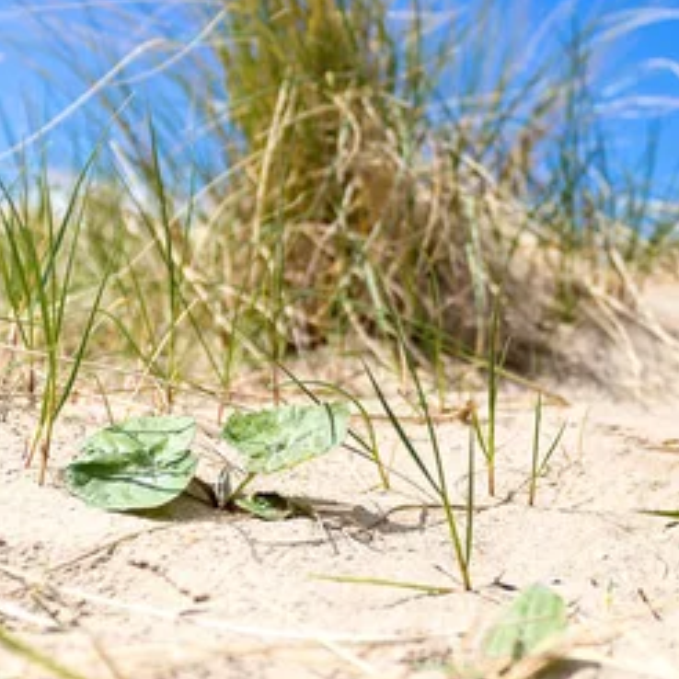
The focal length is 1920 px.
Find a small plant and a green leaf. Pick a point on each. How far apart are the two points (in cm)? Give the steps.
Small plant: pixel (172, 459), depth ~ 92.4 cm
Green leaf: pixel (133, 465), depth ~ 91.8 cm
Offset across the image ~ 1.7 cm
Depth offset = 92.4 - 91.8 = 0.6 cm
Total distance = sqrt(offset across the image**2 + depth offset**2) = sqrt(1.7**2 + 0.6**2) = 1.8 cm
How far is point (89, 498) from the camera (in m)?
0.900
